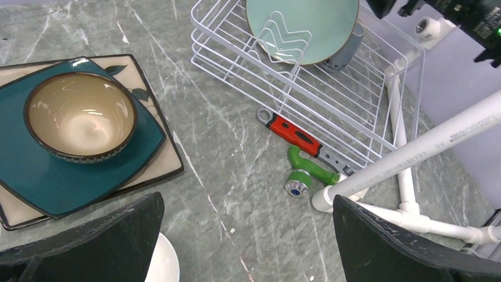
Moving sideways, through which edge could the bowl at column 79, row 107 leave the frame only after the longer trip: left or right?
(A) right
(B) left
A

Measuring the green fitting at column 303, row 163's sideways offset from the gripper along the camera's left-to-right axis, is it positive or negative?
(A) positive
(B) negative
A

